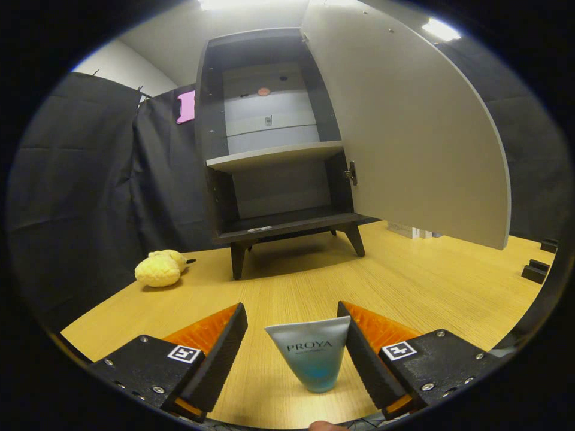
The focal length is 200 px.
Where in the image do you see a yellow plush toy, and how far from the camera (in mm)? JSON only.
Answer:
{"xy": [160, 269], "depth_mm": 408}

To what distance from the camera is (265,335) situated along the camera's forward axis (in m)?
0.227

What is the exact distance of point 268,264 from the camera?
21.12 inches

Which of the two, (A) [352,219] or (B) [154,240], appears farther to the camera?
(B) [154,240]

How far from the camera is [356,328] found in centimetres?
9.3

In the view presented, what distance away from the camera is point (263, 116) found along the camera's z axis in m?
0.660

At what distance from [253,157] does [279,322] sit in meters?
0.374

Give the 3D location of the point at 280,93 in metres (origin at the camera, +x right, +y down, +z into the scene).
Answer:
(-0.033, -0.573, 0.656)

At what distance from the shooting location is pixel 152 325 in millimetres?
246

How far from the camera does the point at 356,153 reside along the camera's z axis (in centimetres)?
38.2

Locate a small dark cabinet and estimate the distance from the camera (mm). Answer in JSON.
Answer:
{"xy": [271, 149], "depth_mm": 405}

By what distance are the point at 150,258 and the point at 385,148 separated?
0.605m

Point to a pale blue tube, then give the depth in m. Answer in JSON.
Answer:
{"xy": [313, 356], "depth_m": 0.097}

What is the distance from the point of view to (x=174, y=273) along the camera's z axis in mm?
429

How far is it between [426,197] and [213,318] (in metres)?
0.274

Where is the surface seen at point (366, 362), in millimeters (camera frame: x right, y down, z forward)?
(39, 84, 64)

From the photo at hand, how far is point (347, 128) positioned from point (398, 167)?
205mm

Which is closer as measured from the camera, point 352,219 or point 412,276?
point 412,276

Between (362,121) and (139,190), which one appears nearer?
(362,121)

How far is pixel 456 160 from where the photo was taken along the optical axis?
5.65 inches
